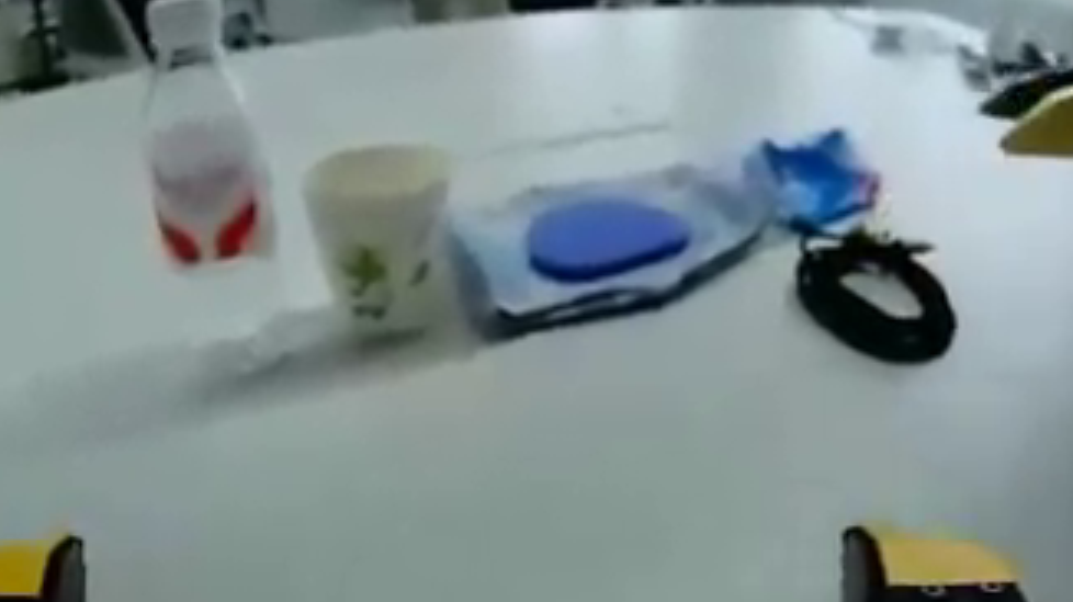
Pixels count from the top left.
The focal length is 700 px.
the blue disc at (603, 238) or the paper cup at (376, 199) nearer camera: The paper cup.
